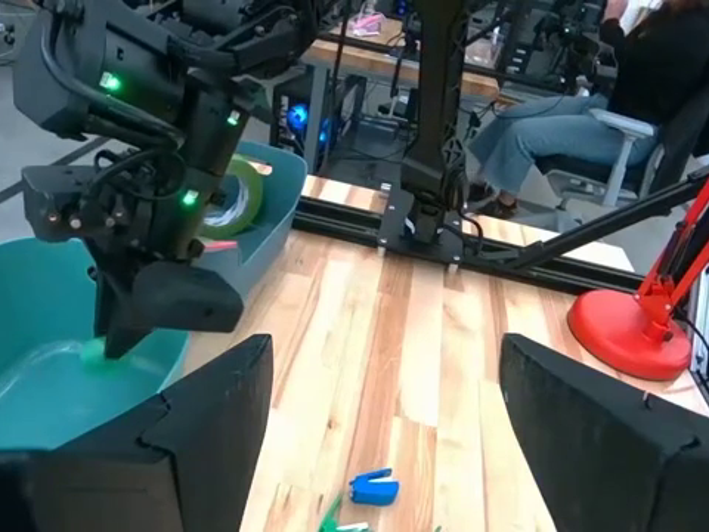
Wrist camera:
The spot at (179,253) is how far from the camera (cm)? Depth: 32.5 cm.
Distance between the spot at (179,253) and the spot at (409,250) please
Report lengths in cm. Roughly 42.1 cm in a straight line.
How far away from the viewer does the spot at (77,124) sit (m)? The spot at (77,124) sits about 0.248 m away.
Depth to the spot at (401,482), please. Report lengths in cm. Around 41.5 cm.
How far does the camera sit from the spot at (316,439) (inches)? 17.1 in from the camera.
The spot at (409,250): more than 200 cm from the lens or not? No.
